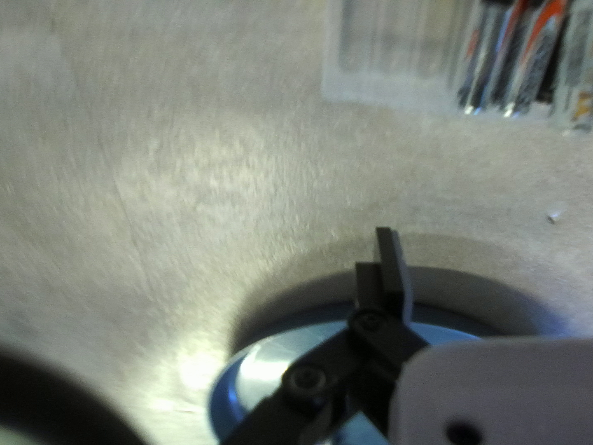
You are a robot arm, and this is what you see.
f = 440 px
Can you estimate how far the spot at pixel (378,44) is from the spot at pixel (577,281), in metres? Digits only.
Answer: 0.171
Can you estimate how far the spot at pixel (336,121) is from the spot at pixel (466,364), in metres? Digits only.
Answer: 0.144
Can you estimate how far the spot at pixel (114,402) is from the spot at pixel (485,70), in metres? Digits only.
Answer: 0.377
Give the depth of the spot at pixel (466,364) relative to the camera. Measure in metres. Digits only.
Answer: 0.072
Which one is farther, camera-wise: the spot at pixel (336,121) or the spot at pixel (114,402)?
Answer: spot at pixel (114,402)
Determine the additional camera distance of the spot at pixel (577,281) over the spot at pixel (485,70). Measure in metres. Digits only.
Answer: 0.085
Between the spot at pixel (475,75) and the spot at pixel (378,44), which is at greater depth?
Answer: spot at pixel (378,44)
